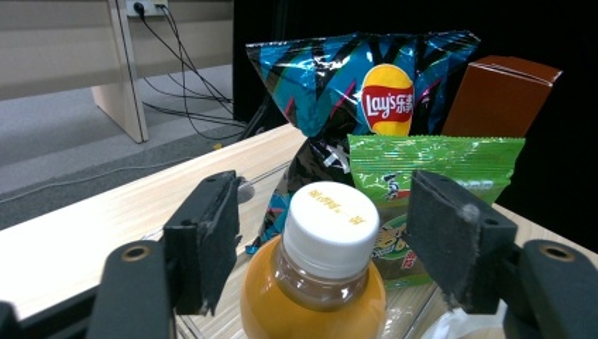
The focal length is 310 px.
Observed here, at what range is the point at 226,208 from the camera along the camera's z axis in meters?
0.085

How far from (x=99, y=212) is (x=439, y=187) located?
33.1cm

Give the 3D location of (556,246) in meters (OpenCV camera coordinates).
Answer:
(0.053, 0.016, 0.063)

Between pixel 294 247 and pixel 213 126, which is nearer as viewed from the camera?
pixel 294 247

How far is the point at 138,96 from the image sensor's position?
54.95 inches

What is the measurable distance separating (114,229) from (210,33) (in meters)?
1.412

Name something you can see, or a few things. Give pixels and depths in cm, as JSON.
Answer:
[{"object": "bottle", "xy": [315, 281], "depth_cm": 9.7}, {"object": "chip bag", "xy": [360, 91], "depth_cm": 19.8}]

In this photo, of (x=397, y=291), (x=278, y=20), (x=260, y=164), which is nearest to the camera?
(x=397, y=291)

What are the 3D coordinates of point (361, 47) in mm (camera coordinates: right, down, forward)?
(43, -85, 211)

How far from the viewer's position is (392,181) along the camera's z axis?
0.174m

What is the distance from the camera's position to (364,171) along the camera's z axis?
0.171 m

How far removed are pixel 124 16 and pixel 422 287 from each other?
140.7 centimetres

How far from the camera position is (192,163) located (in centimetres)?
39.8

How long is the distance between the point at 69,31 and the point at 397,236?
4.541 feet

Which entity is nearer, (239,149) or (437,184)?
(437,184)

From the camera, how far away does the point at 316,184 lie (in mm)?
108

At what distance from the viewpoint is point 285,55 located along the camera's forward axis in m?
0.196

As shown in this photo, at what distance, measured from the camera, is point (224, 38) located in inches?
61.00
